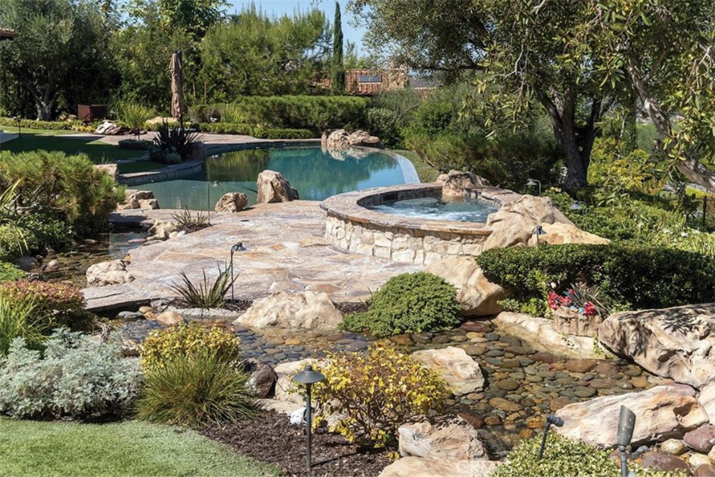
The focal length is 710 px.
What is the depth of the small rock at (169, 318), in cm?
902.3
